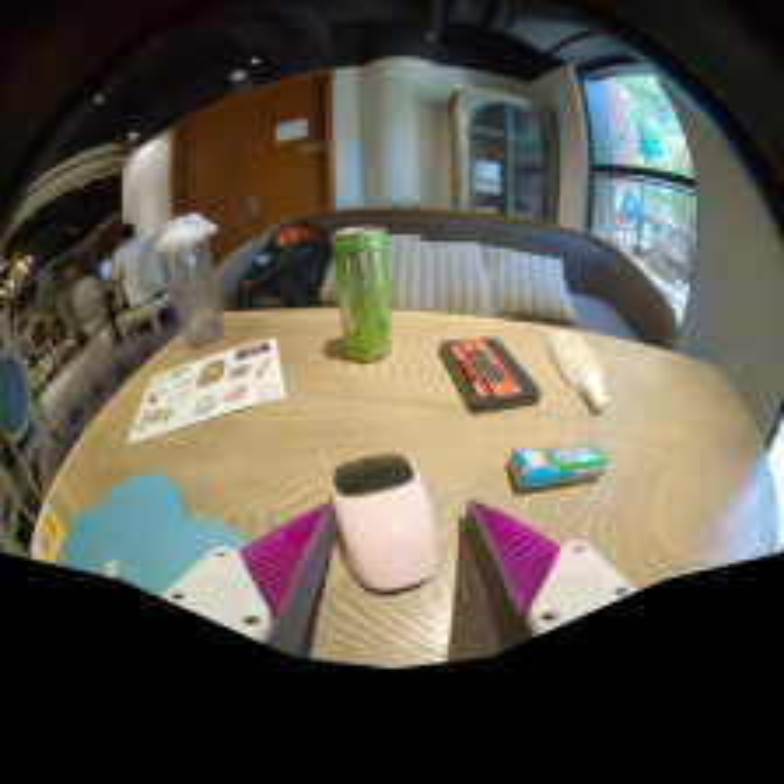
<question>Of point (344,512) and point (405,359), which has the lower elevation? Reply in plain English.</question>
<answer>Point (405,359) is lower.</answer>
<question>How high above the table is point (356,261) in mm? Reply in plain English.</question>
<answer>Its height is 122 mm.</answer>
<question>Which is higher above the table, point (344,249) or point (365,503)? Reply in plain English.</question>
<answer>It's point (344,249).</answer>
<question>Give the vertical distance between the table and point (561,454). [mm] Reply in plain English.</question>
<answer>Its height is 20 mm.</answer>
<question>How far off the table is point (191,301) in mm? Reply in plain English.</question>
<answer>It's 80 mm up.</answer>
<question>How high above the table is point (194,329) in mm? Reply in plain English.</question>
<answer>It's 35 mm up.</answer>
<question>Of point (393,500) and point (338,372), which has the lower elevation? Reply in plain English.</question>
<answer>Point (338,372) is lower.</answer>
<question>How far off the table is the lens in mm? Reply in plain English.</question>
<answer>It's 191 mm up.</answer>
